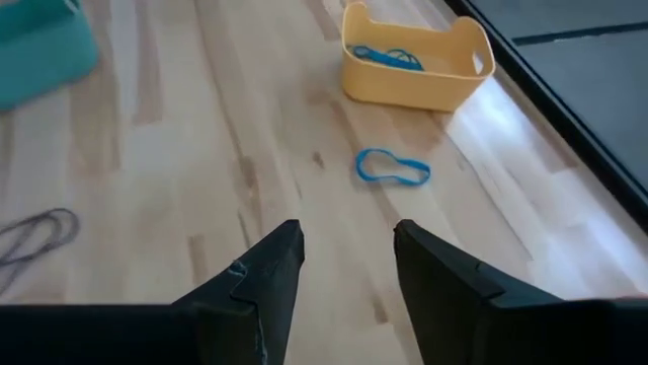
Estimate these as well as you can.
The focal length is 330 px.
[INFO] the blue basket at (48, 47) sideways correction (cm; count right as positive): -25.9
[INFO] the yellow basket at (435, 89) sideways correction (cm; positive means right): +10.2
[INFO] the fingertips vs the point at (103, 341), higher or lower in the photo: higher
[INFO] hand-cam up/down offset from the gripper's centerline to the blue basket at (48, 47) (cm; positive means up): +6.4
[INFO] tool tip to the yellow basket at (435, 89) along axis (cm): 24.3
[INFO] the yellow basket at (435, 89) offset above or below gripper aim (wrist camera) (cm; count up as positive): +2.5
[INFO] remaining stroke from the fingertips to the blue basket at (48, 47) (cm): 22.0
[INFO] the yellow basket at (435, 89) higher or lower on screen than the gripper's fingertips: higher
